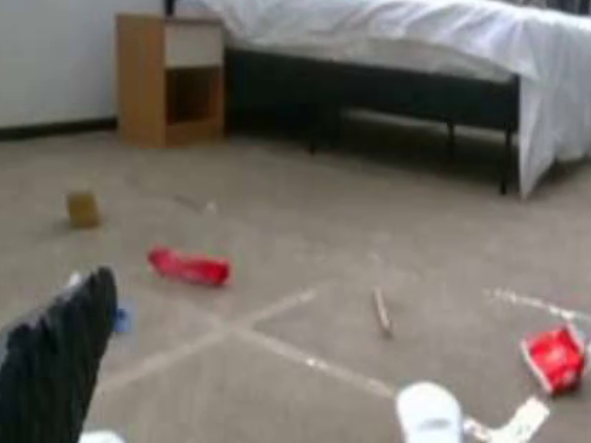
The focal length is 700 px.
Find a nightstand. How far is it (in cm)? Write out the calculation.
Position in the image: (170, 59)
Opposite edges: (117, 80), (223, 80)
Size in the image = 223 - 117 = 106 px
Physical size ≈ 48.4 cm
Distance = focal length · physical size / size in the image = 700 · 48.4 / 106 = 319.6 cm
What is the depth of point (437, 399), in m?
1.196
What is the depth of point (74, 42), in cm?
325.6
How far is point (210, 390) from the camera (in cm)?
121.1
